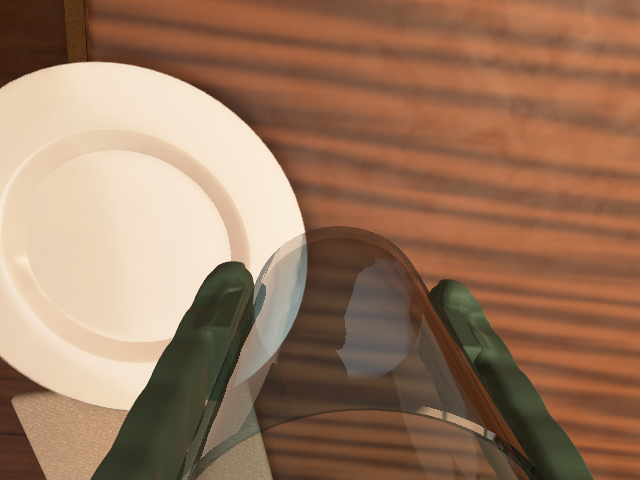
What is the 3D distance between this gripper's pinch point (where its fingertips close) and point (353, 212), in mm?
231

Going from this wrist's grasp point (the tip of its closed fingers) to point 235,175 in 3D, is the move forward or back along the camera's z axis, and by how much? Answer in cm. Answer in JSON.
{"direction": "forward", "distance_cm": 19.9}

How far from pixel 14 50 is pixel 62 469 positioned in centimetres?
97.0

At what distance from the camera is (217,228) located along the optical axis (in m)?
0.398

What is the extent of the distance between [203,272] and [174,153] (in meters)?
0.103

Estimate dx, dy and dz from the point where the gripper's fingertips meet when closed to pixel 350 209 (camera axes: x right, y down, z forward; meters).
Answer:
(0.019, -0.052, 0.224)

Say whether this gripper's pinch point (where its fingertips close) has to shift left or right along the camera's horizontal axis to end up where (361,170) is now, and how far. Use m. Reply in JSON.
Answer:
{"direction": "right", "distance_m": 0.027}

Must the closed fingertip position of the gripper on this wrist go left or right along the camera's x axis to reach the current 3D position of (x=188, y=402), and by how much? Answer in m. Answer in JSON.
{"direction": "left", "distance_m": 0.038}

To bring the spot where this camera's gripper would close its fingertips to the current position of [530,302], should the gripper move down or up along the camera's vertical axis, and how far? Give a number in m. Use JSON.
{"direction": "down", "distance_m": 0.028}

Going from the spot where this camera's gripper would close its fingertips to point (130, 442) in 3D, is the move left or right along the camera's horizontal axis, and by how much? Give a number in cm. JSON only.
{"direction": "left", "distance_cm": 4.4}

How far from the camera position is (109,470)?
8.7cm

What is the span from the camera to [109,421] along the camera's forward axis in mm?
453

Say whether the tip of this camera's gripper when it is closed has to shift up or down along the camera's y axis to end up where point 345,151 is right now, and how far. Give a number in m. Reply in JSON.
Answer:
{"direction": "up", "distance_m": 0.097}

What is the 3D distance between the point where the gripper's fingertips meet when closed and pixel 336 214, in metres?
0.231

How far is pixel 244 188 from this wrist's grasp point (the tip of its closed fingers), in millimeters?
223

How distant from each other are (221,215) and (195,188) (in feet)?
0.097

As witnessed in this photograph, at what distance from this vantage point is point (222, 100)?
37.0 centimetres

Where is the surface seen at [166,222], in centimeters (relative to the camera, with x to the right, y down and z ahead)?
(-12.6, -1.4, 39.7)

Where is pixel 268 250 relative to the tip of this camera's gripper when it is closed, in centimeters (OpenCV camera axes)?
(-4.8, -1.8, 21.9)

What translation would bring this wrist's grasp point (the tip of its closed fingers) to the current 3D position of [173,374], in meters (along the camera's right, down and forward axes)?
(-0.041, 0.005, -0.059)
